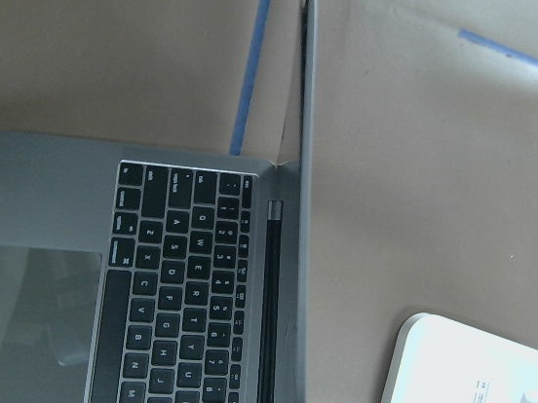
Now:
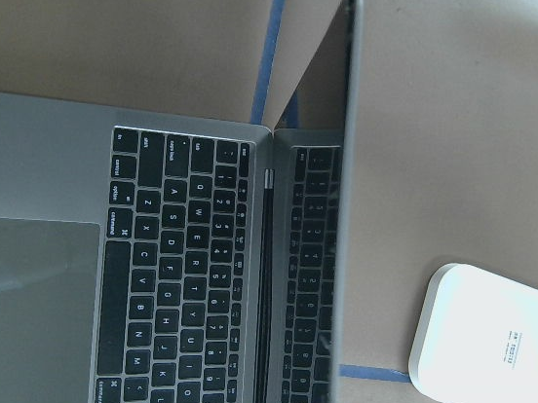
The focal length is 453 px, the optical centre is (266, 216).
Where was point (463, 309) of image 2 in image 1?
[431, 360]
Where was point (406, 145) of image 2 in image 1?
[375, 201]
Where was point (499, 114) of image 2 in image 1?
[465, 170]
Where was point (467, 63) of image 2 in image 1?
[433, 123]
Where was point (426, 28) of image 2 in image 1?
[394, 90]
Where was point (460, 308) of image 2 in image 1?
[428, 359]
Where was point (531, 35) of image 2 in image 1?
[496, 95]
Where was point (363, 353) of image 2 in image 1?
out of view
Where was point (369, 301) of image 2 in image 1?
[339, 353]
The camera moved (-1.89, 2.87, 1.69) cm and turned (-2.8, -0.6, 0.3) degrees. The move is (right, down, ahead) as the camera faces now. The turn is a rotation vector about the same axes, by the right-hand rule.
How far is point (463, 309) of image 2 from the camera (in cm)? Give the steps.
Same point in image 1: (431, 360)
Lens distortion: small
Without the rotation = (431, 360) rotated by (2.8, 0.6, -0.3) degrees = (435, 336)
Parallax in x = 435 − 463 = -28 px
Pixels from centre = 435 − 266 = 169 px
Depth = (focal length × move right − pixels from centre × move ahead) ÷ parallax = (453 × (-1.89) − 169 × 1.69) ÷ (-28) = (-856.17 − 285.61) ÷ (-28) = -1141.78 ÷ (-28) = 40.8 cm
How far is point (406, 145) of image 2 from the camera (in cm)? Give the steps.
Same point in image 1: (375, 201)
Lens distortion: small
Without the rotation = (375, 201) rotated by (2.8, 0.6, -0.3) degrees = (380, 178)
Parallax in y = 178 − 145 = 33 px
Pixels from centre = 178 − 216 = -38 px
Depth = (focal length × move down − pixels from centre × move ahead) ÷ parallax = (453 × 2.87 − (-38) × 1.69) ÷ 33 = (1300.11 − (-64.22)) ÷ 33 = 1364.33 ÷ 33 = 41.3 cm
